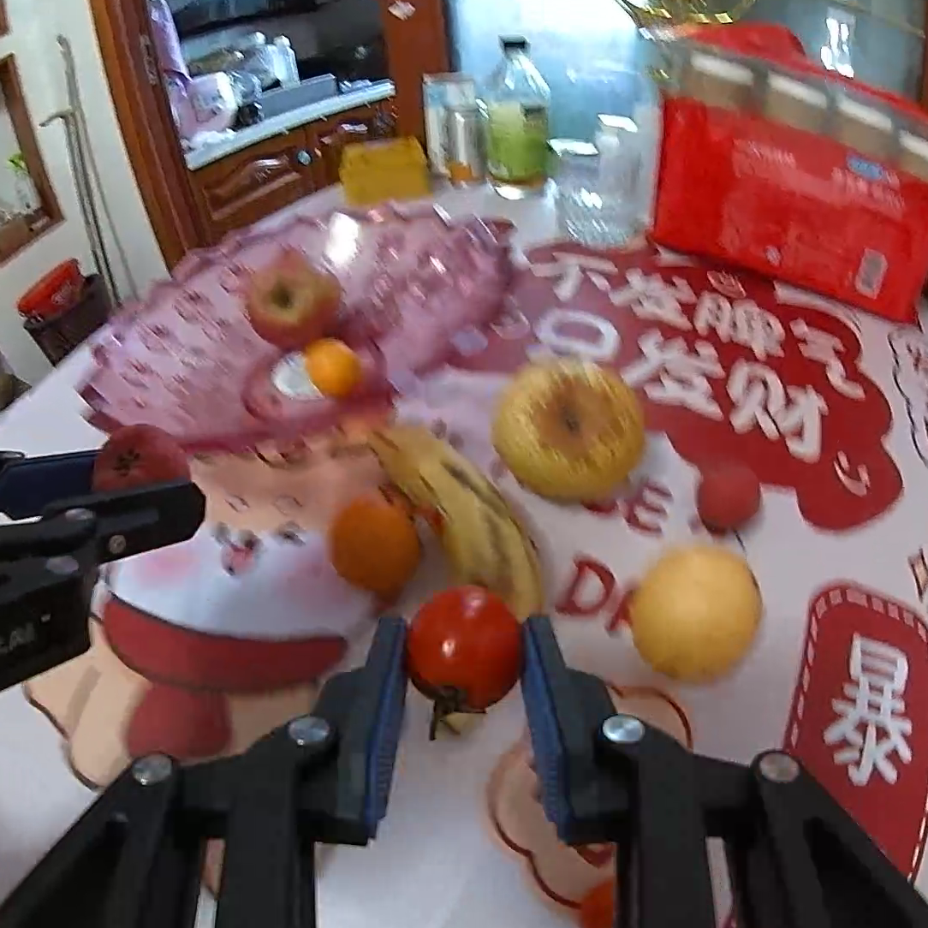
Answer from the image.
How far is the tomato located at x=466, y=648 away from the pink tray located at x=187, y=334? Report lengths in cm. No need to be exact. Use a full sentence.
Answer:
The vector from the tomato located at x=466, y=648 to the pink tray located at x=187, y=334 has a length of 33 cm.
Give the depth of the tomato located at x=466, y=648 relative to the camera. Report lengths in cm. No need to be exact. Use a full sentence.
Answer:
The tomato located at x=466, y=648 lies at roughly 10 cm from the camera.
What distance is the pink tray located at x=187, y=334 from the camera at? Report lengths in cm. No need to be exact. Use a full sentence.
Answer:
The camera is separated from the pink tray located at x=187, y=334 by 33 cm.
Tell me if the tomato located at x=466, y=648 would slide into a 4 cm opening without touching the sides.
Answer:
Yes.
